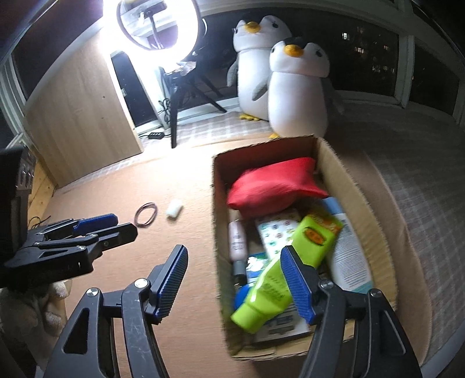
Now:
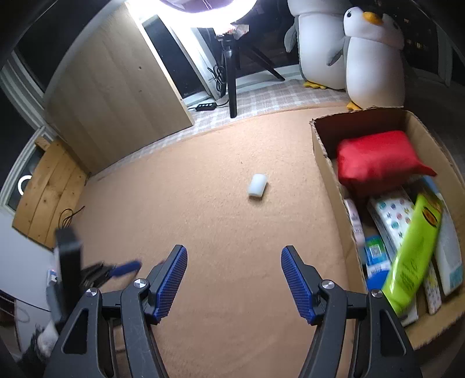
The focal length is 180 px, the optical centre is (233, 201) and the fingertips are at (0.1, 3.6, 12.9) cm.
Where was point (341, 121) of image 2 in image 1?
[244, 153]
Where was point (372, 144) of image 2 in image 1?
[265, 172]
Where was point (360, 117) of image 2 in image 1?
[265, 148]
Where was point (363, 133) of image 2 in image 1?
[269, 162]
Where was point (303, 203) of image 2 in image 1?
[206, 223]
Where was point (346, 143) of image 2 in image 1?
[246, 172]
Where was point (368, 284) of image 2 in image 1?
[240, 293]
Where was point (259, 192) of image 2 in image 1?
[173, 213]
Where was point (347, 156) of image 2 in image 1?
[237, 185]
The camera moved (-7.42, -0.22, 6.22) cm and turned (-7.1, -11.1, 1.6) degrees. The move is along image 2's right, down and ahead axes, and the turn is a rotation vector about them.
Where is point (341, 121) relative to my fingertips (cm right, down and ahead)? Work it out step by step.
In image 1: (244, 153)
Lens distortion: too large to triangulate
Depth by eye ≈ 17.9 cm
Right of the camera ≈ 13.6 cm
Down from the camera ≈ -10.1 cm
From the fingertips = (right, down, depth) - fingertips = (13.6, -10.1, 17.9) - (0.1, 3.6, 12.9) = (13.5, -13.7, 5.0) cm
Would the fingertips close on that exact spot? no
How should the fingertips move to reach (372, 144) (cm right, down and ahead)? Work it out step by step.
In image 1: (265, 172)
Lens distortion: too large to triangulate
Depth by eye ≈ 15.1 cm
Right of the camera ≈ 15.8 cm
Down from the camera ≈ -6.6 cm
From the fingertips = (right, down, depth) - fingertips = (15.8, -6.6, 15.1) - (0.1, 3.6, 12.9) = (15.7, -10.2, 2.2) cm
Would the fingertips close on that exact spot? no
